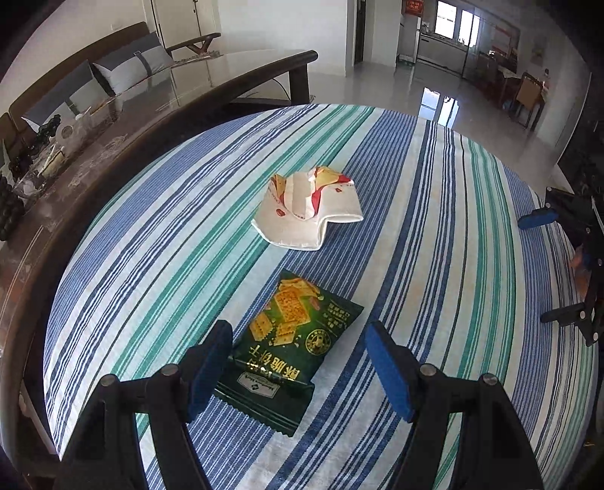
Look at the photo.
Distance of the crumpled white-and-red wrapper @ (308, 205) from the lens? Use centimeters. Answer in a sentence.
The crumpled white-and-red wrapper @ (308, 205) has a depth from the camera of 16.2 centimeters.

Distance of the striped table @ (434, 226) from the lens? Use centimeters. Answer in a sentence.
The striped table @ (434, 226) has a depth from the camera of 16.4 centimeters.

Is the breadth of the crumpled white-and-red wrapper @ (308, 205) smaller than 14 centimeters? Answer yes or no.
Yes.

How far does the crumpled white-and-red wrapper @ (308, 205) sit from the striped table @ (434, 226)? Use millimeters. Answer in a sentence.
The real-world distance between the striped table @ (434, 226) and the crumpled white-and-red wrapper @ (308, 205) is approximately 104 millimeters.

